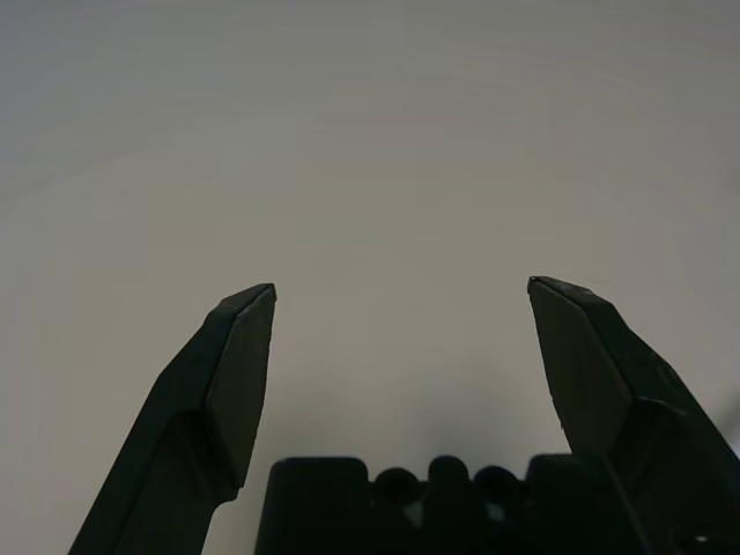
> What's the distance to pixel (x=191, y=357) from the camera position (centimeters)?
8.8
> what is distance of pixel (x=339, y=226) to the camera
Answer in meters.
0.292
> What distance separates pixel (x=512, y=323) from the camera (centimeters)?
23.8
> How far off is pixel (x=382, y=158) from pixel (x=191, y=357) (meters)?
0.280
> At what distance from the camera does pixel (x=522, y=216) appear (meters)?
0.294
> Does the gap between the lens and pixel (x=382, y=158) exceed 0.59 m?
no
